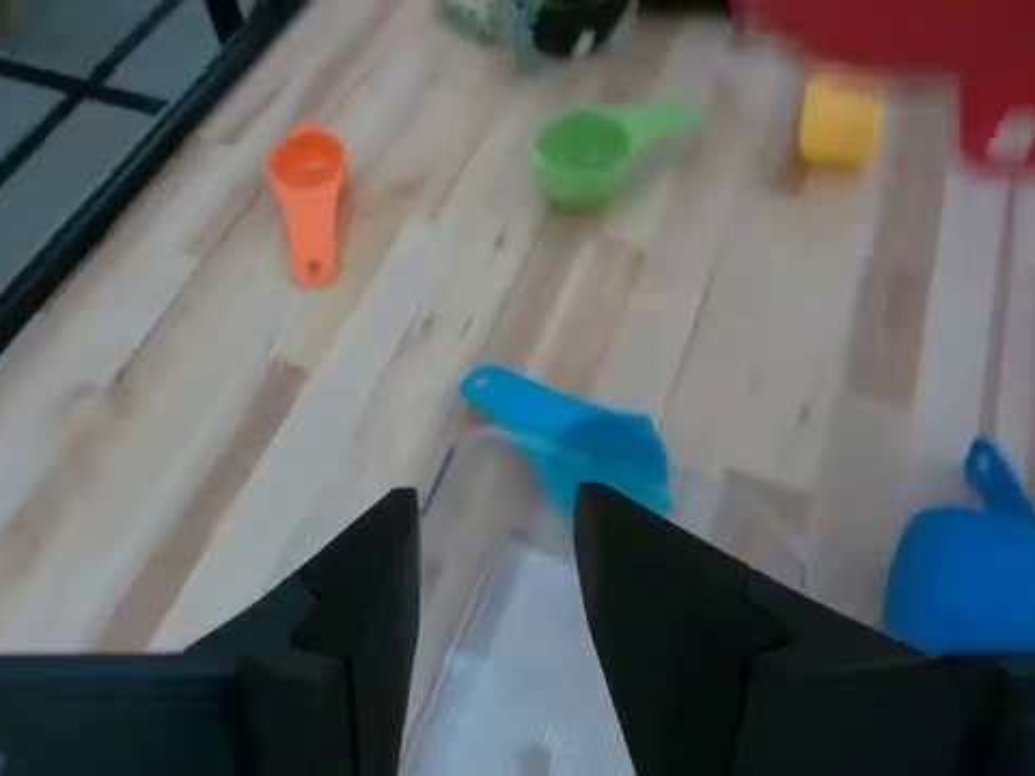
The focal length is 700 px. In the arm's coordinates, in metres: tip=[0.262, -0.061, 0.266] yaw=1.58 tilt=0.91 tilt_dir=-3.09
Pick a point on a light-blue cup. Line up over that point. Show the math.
Light-blue cup: at (587, 445)
Where the gripper would land: (486, 734)
Offset right in the image ≈ 0.064 m
Offset up in the image ≈ 0.147 m
Image right, in the arm's axes = (cos(yaw), sin(yaw)) = (cos(1.58), sin(1.58)) = (-0.009, 1.000)
Image up, in the arm's axes = (-sin(yaw), cos(yaw)) = (-1.000, -0.009)
Move = offset right * image right + offset up * image up = 0.064 * (-0.009, 1.000) + 0.147 * (-1.000, -0.009) = (-0.148, 0.063) m
Target = tip + move = (0.262, -0.061) + (-0.148, 0.063) = (0.114, 0.002) m
Length of the move = sqrt((-0.148)^2 + 0.063^2) = 0.161 m
Lined up already (within 0.02 m)? 0.161 >= 0.02, so no
